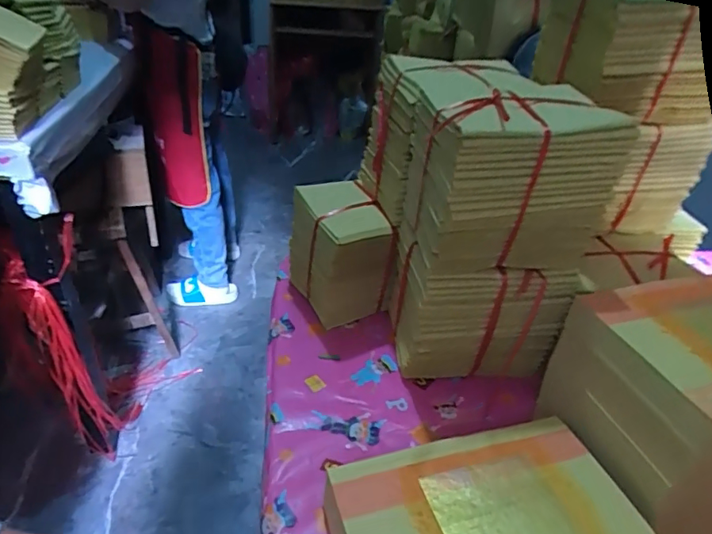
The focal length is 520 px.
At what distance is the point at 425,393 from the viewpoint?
22.72 inches

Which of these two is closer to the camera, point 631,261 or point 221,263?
point 631,261

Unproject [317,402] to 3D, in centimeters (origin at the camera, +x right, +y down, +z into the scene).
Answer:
(-4.2, 14.6, 56.1)

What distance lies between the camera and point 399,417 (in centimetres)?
55.1

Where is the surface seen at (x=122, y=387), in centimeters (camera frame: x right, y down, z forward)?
(-66.9, 34.4, 148.7)

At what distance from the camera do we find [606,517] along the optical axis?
42.8 centimetres

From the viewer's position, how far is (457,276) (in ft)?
1.624

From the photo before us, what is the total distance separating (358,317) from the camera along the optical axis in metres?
0.653

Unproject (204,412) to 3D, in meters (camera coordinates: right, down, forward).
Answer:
(-0.417, 0.399, 1.424)

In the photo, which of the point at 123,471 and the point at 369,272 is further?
the point at 123,471

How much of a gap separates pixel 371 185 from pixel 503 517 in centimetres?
38.8

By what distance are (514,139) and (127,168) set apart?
124.9 centimetres

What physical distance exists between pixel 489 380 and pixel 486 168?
0.264 metres

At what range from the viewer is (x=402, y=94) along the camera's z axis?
537mm

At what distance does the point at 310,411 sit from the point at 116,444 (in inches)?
38.65

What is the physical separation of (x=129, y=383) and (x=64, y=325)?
1.578 ft

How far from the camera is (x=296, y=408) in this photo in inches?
21.67

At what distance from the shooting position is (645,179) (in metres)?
0.587

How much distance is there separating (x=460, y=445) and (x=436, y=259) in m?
0.169

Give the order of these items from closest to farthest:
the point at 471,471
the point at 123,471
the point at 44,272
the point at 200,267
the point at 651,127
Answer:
the point at 471,471
the point at 651,127
the point at 44,272
the point at 123,471
the point at 200,267

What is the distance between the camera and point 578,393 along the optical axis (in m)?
0.504

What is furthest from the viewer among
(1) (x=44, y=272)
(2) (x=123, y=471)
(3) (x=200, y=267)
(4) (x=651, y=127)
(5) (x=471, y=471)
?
(3) (x=200, y=267)
